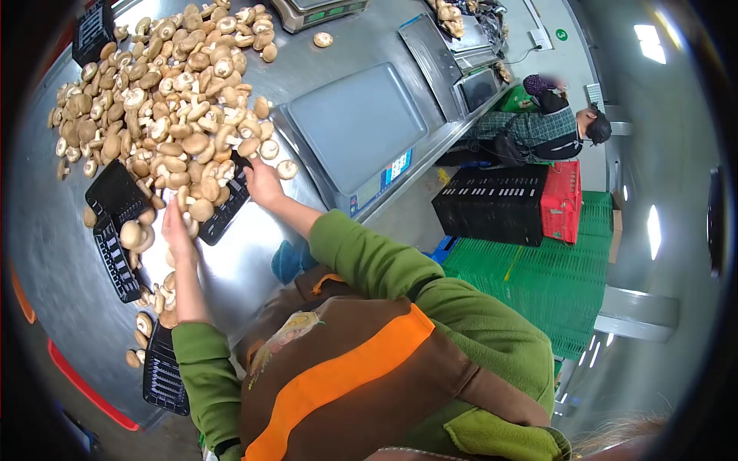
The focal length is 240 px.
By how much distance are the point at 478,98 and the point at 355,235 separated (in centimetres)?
117.4

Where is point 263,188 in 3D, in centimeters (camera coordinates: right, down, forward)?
(-20.0, -6.7, 42.0)

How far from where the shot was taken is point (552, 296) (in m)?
1.141

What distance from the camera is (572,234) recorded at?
1153 millimetres

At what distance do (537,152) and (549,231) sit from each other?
2.281 ft

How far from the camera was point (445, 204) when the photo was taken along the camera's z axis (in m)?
1.829

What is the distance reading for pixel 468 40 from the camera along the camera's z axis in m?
0.668

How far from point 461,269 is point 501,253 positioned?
346mm

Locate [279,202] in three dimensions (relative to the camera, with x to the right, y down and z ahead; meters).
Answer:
(-0.163, -0.038, 0.415)

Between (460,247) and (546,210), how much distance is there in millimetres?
814

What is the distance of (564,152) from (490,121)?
1.610 feet

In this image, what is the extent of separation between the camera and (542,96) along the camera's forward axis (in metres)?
0.857

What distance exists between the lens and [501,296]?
144.5 cm

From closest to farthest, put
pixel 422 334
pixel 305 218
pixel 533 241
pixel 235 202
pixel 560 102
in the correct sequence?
1. pixel 422 334
2. pixel 305 218
3. pixel 235 202
4. pixel 560 102
5. pixel 533 241

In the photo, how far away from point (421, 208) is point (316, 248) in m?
1.525

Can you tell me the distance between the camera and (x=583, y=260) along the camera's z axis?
3.678ft

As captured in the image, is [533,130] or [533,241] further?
[533,241]

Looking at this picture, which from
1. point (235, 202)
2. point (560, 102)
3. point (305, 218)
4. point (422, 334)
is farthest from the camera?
point (560, 102)

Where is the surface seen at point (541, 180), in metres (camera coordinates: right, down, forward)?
(1.271, -0.311, 1.353)

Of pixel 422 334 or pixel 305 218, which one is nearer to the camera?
pixel 422 334

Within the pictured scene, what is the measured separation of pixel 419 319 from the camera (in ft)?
0.638

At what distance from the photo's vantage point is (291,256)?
1.786 ft
